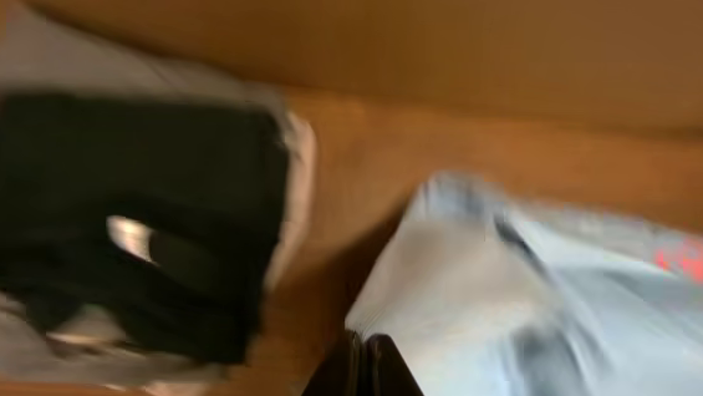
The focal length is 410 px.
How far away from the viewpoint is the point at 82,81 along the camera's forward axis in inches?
12.45

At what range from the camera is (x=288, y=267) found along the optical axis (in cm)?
39.1

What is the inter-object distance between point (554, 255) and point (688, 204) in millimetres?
172

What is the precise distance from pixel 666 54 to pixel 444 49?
0.171 m

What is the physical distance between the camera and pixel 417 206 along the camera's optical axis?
1.343ft

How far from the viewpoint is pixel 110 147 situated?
11.60 inches

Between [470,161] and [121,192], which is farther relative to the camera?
[470,161]

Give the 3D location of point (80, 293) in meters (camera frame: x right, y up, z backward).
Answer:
(-0.179, -0.063, -0.269)

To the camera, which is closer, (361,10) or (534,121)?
(361,10)

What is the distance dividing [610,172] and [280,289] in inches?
14.53

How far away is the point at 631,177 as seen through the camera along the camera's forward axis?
42.6 centimetres

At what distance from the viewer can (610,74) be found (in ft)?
1.118

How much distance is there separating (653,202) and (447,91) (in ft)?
0.836

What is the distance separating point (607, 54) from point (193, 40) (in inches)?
13.63

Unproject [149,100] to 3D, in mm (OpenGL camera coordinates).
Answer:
(-148, 72, -303)

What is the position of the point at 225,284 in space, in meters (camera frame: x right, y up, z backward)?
(-0.085, -0.059, -0.275)

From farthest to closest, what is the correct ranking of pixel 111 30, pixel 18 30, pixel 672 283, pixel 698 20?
1. pixel 672 283
2. pixel 111 30
3. pixel 18 30
4. pixel 698 20

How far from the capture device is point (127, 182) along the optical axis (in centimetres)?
29.4

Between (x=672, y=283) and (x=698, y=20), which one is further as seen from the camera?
(x=672, y=283)

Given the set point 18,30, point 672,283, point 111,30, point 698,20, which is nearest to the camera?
point 698,20

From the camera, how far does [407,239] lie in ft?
1.291

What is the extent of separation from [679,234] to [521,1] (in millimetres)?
321

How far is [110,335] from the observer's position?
0.965 ft
